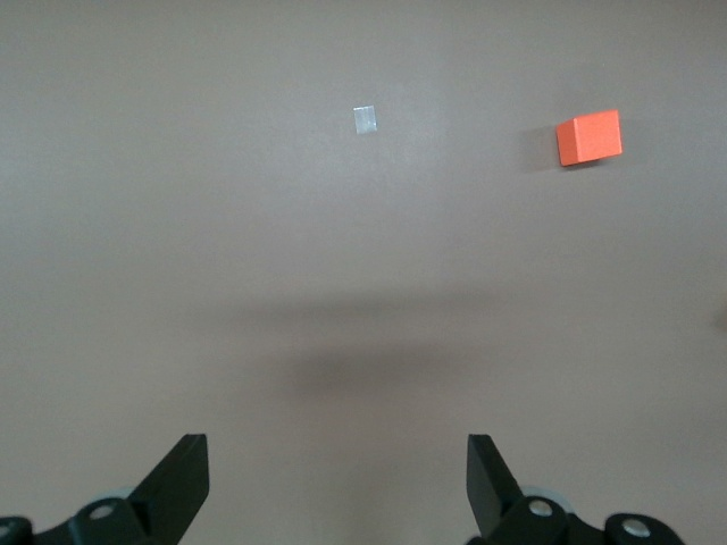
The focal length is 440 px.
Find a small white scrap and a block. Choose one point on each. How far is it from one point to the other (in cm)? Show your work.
Small white scrap: at (365, 114), depth ≈ 52.2 cm
Block: at (588, 136), depth ≈ 48.6 cm
Gap across the image ≈ 25.2 cm
Depth gap = 52.2 - 48.6 = 3.6 cm
Straight-line distance = sqrt(gap across the image^2 + depth gap^2) = sqrt(25.2^2 + 3.6^2) = 25.5 cm
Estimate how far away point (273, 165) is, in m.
0.531
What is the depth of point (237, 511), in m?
0.606
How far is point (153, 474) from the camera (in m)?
0.121
